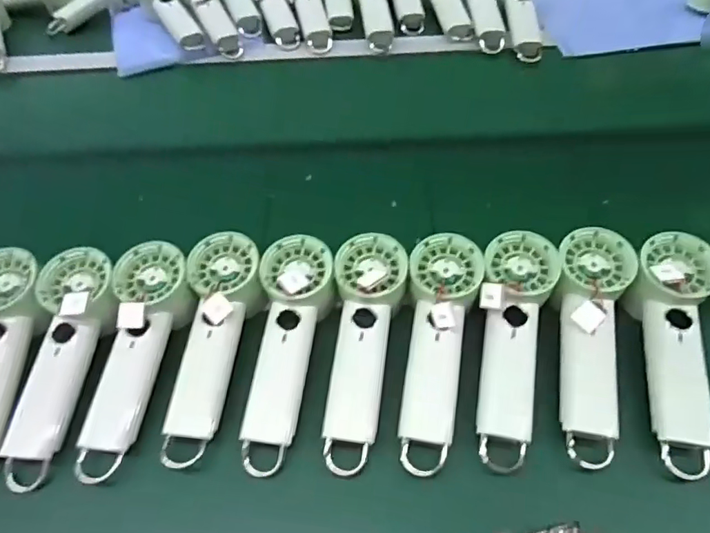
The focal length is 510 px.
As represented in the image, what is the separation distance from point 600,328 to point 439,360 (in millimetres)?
136

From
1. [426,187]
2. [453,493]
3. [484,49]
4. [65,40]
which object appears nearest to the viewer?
[453,493]

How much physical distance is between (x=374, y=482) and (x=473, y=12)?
0.683 metres

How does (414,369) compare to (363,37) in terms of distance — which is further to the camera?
(363,37)

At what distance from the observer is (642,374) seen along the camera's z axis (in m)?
0.431

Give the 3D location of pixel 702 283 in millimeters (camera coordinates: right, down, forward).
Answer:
(294, 14, 437)

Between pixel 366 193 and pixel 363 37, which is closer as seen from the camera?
pixel 366 193

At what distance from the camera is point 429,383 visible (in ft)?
1.375

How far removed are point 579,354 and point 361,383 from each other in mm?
182

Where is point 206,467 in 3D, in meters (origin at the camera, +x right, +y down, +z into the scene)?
(-0.116, 0.157, 0.397)

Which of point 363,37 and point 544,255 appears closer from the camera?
point 544,255

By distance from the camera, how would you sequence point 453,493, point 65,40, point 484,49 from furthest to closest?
1. point 65,40
2. point 484,49
3. point 453,493

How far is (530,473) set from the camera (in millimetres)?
392

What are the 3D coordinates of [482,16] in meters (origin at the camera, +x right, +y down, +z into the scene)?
(0.190, -0.373, 0.763)

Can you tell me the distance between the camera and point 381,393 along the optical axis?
1.381ft

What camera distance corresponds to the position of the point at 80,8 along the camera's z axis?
0.798 m

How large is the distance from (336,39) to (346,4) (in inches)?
3.01

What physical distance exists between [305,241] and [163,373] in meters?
0.167

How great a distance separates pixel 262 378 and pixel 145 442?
0.343 feet

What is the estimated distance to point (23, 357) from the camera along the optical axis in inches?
17.38

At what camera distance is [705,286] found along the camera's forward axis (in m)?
0.432

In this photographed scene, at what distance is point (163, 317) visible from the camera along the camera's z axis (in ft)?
1.466

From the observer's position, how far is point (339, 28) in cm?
78.0
